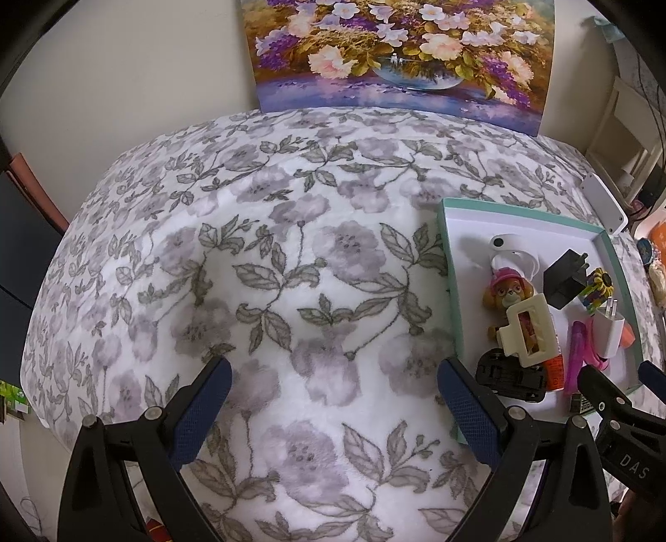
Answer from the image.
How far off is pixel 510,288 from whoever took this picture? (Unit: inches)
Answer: 7.2 in
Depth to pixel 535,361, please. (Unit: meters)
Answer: 0.141 m
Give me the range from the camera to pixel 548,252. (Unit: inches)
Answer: 9.2 in
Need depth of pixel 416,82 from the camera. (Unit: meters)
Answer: 0.366 m
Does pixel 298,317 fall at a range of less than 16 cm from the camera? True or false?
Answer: false
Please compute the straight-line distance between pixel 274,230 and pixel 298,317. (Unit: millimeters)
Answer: 107 mm
